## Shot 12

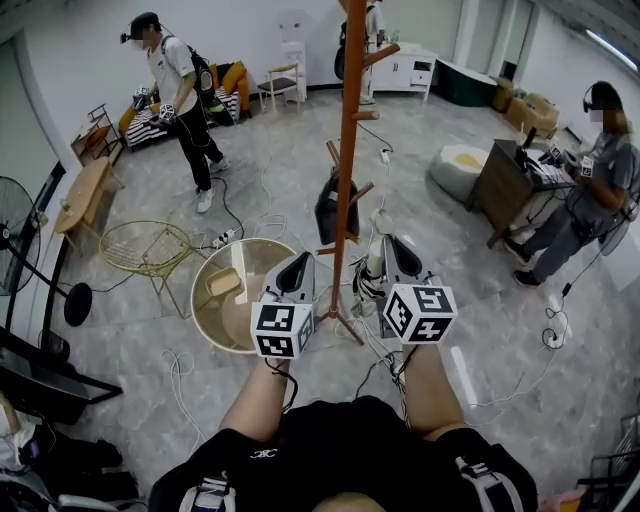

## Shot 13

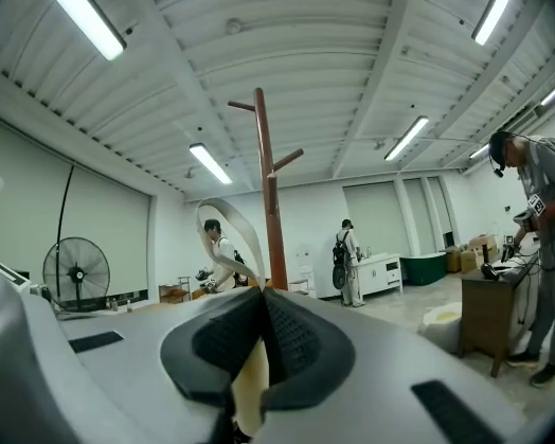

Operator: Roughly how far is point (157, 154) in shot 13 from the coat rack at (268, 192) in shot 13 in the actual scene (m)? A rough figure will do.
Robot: 3.5 m
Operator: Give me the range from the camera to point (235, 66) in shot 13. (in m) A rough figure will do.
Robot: 1.3 m
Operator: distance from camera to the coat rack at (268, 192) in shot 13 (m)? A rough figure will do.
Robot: 0.4 m
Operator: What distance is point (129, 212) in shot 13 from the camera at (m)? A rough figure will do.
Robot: 2.9 m
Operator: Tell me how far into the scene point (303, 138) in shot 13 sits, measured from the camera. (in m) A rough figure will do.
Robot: 2.9 m
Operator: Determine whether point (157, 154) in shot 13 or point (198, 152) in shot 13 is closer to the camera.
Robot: Point (198, 152) in shot 13
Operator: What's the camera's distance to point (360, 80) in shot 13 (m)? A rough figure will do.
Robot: 1.6 m
